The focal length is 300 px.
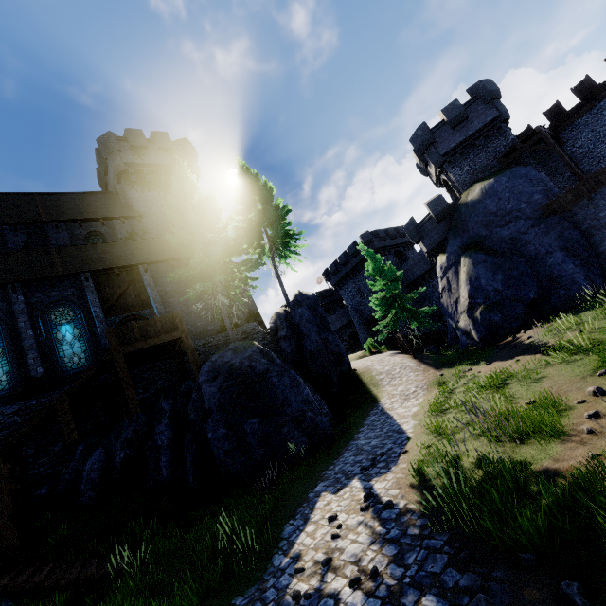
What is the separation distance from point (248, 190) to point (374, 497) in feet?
70.5

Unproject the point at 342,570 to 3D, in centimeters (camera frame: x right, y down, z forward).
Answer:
(68, 461, 522)

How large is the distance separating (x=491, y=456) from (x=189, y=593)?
6865 mm

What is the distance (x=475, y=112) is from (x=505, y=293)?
51.4ft

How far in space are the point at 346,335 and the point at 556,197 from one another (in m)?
40.3

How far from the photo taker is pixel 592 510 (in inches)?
155

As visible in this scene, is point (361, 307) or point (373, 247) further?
point (361, 307)

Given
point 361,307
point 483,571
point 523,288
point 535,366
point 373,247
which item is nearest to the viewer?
point 483,571

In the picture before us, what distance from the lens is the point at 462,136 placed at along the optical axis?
24453mm

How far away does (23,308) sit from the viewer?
1491cm

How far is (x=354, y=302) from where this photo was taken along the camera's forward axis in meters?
47.7

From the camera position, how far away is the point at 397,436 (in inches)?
422

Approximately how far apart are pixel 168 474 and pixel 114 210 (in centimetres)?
1982

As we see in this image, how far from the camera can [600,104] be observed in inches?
805

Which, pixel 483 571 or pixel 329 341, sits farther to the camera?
pixel 329 341

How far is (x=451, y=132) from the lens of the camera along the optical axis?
24.8m

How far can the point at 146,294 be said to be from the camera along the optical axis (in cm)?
1848

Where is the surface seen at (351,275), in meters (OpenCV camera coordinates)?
(7.53, -4.31, 46.78)

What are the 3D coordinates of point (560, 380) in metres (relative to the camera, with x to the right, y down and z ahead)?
(7.15, 2.15, 8.43)

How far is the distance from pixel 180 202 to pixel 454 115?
22287 mm

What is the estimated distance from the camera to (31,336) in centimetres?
1456

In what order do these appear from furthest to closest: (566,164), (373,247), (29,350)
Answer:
1. (373,247)
2. (566,164)
3. (29,350)

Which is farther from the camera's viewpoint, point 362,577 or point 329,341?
point 329,341
